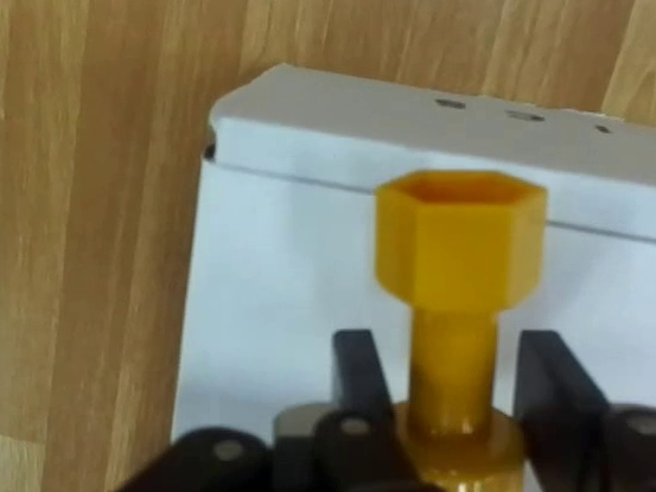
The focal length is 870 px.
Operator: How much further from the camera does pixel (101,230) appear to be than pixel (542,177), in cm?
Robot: 14.3cm
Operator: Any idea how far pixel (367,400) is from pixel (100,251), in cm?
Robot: 21.1cm
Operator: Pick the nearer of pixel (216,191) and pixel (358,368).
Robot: pixel (358,368)
